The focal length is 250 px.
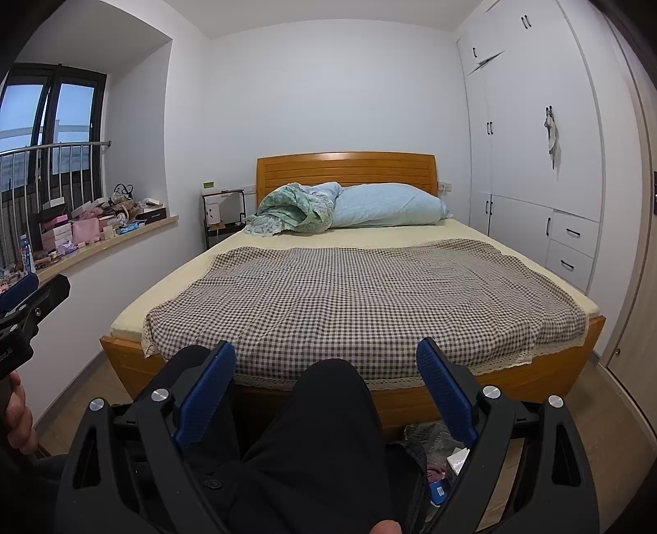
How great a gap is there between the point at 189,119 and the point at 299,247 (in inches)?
70.64

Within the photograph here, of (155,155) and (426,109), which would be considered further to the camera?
(426,109)

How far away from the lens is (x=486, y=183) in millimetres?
1976

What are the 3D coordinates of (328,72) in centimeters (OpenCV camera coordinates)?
(0.9, -198.8, 194.1)

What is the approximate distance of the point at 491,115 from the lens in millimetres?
1602

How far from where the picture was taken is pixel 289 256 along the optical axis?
1120 mm

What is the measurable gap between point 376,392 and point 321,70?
106.26 inches

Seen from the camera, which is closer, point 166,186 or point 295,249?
point 295,249

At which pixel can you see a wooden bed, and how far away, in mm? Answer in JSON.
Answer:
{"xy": [411, 394], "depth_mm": 524}

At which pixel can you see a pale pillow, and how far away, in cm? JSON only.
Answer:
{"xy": [386, 206], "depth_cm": 168.8}

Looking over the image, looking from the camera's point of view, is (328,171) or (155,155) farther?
(328,171)

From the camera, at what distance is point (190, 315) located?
0.63 meters

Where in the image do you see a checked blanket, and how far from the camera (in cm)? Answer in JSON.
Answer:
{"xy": [361, 296], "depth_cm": 72.9}

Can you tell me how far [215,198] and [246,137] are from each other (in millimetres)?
695

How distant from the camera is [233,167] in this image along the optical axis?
226.0 centimetres

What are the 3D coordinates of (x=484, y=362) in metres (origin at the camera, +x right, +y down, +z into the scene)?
(0.370, 0.212, 0.482)

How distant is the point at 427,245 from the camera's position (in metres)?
1.21

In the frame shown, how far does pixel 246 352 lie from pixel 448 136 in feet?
8.81

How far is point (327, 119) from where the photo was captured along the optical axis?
2122 millimetres

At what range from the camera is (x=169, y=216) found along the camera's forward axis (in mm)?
1721
